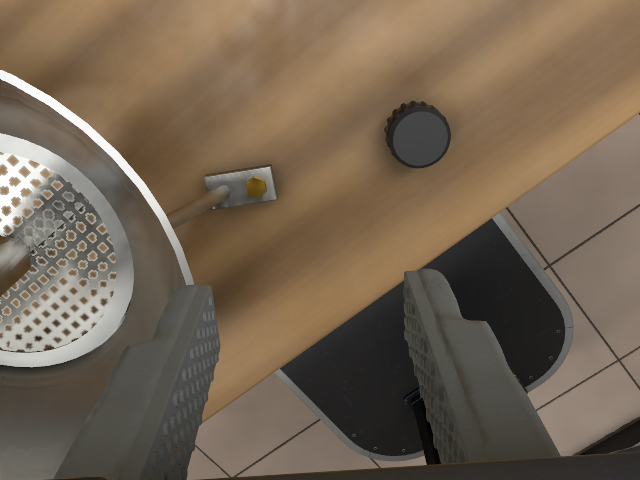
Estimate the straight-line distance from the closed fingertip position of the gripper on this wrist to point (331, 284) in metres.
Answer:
0.197

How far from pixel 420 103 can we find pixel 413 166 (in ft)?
0.112

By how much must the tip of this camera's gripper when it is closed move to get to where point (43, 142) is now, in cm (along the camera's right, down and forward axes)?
(-11.3, -6.0, 8.7)

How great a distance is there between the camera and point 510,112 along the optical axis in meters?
0.322

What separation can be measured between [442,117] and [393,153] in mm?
30

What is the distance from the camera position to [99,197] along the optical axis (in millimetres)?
272

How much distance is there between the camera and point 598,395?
4.514ft

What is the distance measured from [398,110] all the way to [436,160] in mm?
33

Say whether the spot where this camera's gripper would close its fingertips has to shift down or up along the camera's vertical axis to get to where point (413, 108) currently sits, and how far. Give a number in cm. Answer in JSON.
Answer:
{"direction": "up", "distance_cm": 8.5}

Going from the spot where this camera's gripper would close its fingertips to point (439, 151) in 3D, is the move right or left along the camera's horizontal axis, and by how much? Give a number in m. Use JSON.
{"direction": "right", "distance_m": 0.064}

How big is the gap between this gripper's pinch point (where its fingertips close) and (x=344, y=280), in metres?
0.196

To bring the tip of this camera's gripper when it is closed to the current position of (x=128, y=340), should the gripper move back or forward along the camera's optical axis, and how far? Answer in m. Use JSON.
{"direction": "forward", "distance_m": 0.120}

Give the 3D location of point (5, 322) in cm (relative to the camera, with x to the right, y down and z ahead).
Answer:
(-15.6, 4.1, 29.7)

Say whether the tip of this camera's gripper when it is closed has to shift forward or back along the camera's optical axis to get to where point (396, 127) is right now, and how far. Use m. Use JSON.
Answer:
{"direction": "forward", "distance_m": 0.140}

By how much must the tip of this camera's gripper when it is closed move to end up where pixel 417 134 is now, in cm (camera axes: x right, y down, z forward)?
(5.2, -7.3, 14.2)

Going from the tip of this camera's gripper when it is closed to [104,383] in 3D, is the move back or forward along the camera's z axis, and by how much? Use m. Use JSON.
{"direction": "forward", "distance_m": 0.122}

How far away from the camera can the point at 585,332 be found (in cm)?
131.4

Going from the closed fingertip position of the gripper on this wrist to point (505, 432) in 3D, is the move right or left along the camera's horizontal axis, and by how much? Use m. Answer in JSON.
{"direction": "right", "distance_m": 0.033}

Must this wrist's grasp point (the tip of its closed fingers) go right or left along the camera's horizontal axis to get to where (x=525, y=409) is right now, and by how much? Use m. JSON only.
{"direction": "right", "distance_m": 0.038}

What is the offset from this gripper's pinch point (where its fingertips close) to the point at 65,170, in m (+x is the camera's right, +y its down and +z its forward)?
(-0.111, -0.050, 0.105)
